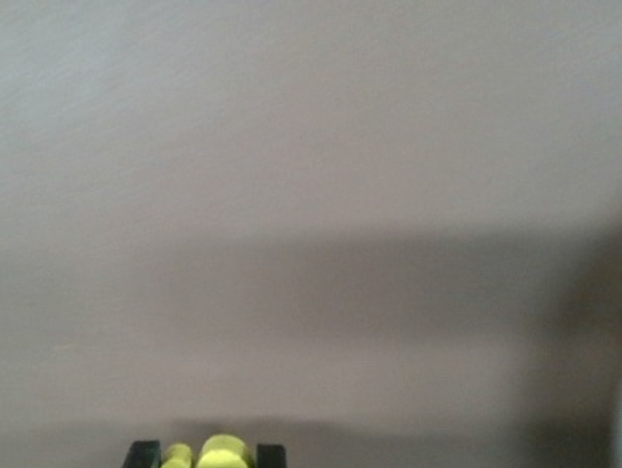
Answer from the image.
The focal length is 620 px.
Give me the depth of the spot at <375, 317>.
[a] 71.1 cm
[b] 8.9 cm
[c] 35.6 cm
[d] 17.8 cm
d
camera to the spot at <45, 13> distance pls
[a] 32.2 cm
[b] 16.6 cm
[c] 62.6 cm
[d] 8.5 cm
b
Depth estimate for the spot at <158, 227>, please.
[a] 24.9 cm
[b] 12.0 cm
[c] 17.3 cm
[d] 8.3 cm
c
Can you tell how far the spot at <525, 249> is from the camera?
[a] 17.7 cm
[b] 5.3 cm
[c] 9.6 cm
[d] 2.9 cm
a
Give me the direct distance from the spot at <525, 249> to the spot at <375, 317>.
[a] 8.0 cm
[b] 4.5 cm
b
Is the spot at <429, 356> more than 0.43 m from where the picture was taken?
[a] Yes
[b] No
b
